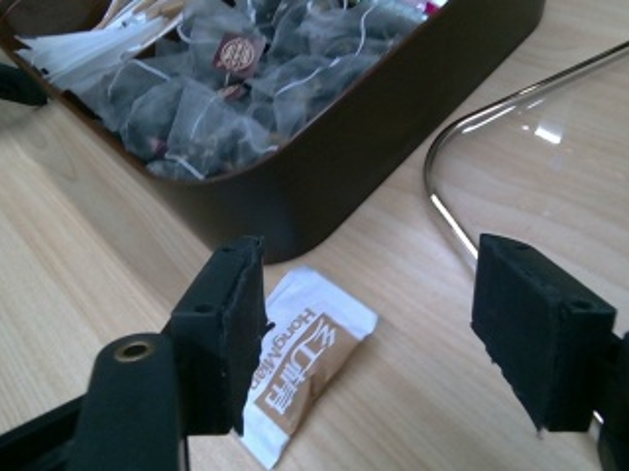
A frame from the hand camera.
Tell me the distance from the viewpoint to the box @ (360, 148). Reply in plain English.
Answer: From the lens, the box @ (360, 148) is about 17.5 cm away.
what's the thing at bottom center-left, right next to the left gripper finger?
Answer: a small white and brown packet
how far is the point at (354, 197) from the point at (160, 150) in real life
Reply in plain English.
Answer: The actual distance between the point at (160, 150) and the point at (354, 197) is close to 8.7 cm.
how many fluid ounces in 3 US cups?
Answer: 24 fl oz
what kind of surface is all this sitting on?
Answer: It's a light wood-grain surface, probably a tabletop.
Checking: how far is the sachet @ (305, 369) from my camera right now? Reply in plain English.
Answer: Looking through the camera, the sachet @ (305, 369) is about 16.3 cm away.
distance camera the point at (160, 150)
Reply in plain English.
Answer: The distance from the camera to the point at (160, 150) is 18.4 cm.
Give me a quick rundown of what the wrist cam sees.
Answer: A dark brown box full of mesh tea bags, with some thin white packets at one end, sits on a light wood-grain surface. A small white and brown packet lies in front of it, between two black gripper fingers. A bent shiny metal rod or rim runs down the right side.
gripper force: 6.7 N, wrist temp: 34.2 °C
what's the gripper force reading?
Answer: 6.7 N
